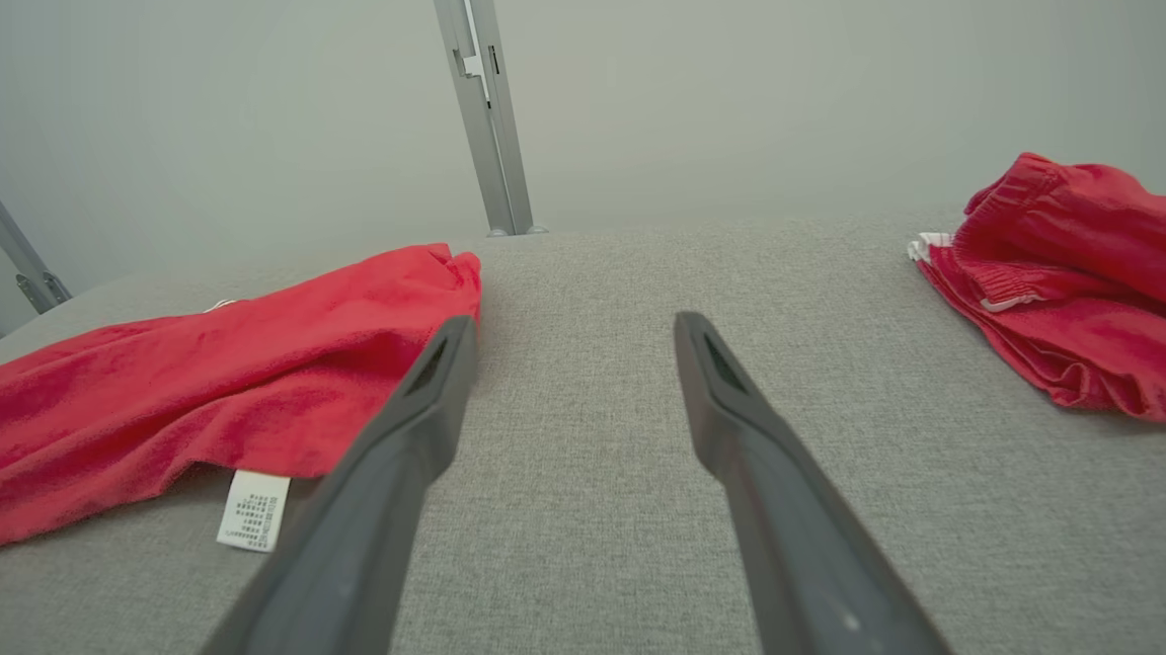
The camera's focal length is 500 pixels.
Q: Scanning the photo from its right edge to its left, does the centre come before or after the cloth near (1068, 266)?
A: After
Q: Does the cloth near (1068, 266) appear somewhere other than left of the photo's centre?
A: Yes
